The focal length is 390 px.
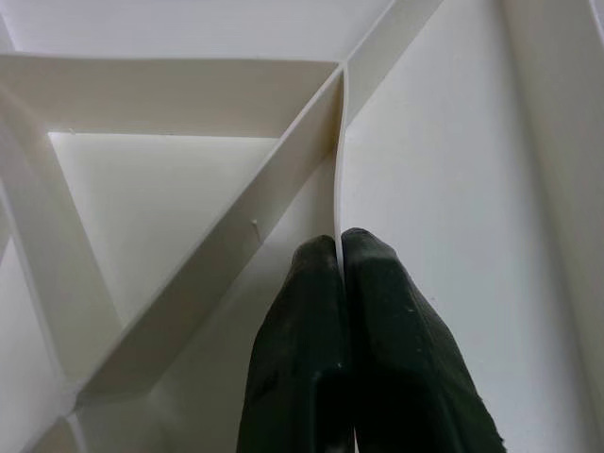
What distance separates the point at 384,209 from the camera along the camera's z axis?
0.129 meters

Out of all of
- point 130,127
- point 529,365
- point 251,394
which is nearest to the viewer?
point 251,394

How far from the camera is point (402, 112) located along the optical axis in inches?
5.72

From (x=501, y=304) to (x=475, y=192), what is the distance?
38mm

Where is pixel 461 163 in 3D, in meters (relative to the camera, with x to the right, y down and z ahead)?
(0.055, -0.022, 0.135)

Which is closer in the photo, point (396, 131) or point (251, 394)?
point (251, 394)

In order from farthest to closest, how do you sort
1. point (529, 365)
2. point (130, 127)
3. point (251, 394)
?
1. point (130, 127)
2. point (529, 365)
3. point (251, 394)

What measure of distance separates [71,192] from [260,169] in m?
0.089

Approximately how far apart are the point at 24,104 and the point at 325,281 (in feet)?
0.482

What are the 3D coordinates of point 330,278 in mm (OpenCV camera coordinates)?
(4, 10, 69)

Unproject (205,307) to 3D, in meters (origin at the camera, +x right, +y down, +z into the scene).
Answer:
(-0.030, 0.025, 0.116)

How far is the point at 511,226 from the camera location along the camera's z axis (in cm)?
12.6

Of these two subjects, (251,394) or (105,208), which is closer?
(251,394)

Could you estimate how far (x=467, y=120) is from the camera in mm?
142

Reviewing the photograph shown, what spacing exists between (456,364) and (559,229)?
8.5 cm

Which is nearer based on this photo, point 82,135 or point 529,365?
point 529,365

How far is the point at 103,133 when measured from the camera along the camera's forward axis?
0.507ft

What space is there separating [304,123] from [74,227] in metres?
0.093

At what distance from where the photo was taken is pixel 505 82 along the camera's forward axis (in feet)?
0.489

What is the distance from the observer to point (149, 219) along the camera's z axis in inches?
5.60

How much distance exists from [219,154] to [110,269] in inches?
2.22

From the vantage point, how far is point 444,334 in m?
0.063

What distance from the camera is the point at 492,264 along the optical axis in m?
0.121
